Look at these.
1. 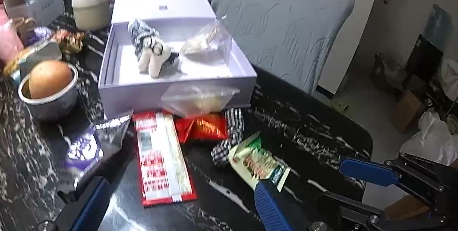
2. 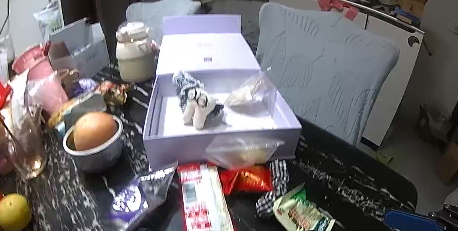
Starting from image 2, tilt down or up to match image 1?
Down
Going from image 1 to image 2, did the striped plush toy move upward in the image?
No
